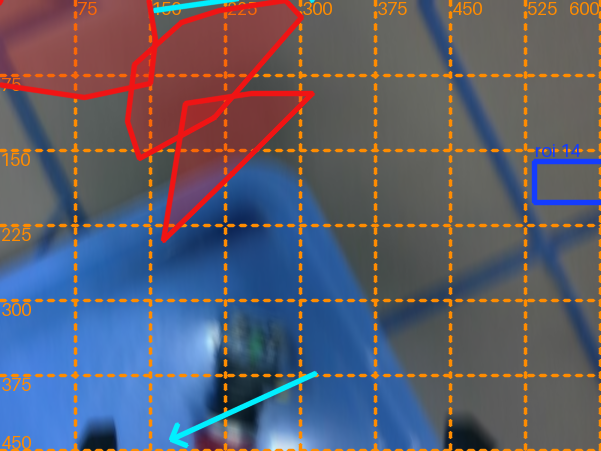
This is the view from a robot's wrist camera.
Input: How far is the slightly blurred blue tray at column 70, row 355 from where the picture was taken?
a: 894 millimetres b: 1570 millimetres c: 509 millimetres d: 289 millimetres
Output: d
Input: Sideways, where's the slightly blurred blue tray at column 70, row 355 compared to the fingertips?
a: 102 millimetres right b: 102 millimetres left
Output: b
